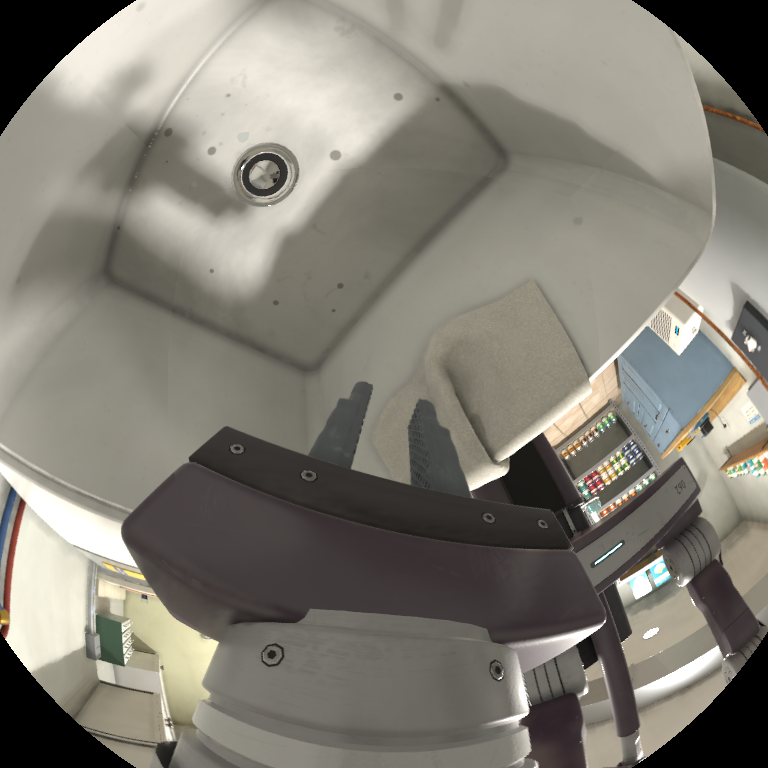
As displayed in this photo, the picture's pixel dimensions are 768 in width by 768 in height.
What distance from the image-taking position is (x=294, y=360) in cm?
47.9

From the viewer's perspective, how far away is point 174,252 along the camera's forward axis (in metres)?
0.286

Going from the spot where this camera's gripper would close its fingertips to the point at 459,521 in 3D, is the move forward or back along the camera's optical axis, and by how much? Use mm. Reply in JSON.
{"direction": "back", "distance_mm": 121}

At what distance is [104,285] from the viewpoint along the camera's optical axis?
25.1 centimetres

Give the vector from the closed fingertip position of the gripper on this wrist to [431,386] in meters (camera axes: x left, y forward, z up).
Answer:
(-0.039, 0.064, 0.013)

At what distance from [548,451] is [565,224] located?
551mm

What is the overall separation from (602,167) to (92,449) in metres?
0.609

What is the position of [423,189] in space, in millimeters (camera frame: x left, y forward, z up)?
(-55, 317, 273)

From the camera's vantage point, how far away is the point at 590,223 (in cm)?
18.8

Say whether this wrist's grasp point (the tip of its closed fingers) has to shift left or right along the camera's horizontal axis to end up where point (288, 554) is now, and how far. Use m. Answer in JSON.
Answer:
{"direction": "left", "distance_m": 0.022}

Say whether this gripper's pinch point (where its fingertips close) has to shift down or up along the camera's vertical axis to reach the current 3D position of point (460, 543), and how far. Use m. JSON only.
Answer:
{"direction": "down", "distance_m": 0.022}

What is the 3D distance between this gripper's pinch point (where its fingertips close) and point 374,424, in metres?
0.154

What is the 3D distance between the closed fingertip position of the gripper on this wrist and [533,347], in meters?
0.129

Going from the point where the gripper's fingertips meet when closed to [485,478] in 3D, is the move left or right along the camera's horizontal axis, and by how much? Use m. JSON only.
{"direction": "right", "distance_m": 0.078}

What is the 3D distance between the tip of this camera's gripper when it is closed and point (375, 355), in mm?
203

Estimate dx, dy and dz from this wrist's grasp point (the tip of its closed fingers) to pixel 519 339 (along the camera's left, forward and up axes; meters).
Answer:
(-0.111, 0.030, 0.054)

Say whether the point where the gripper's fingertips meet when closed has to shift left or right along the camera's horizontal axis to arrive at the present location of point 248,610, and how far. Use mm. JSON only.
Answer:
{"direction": "left", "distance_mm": 26}

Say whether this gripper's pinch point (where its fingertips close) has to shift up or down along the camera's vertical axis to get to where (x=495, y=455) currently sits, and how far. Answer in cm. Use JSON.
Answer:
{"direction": "down", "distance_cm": 4.2}

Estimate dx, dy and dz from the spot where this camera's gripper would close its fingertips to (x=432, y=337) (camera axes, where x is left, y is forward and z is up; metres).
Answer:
(-0.044, 0.089, 0.063)

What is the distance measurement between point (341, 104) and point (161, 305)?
39.3 centimetres
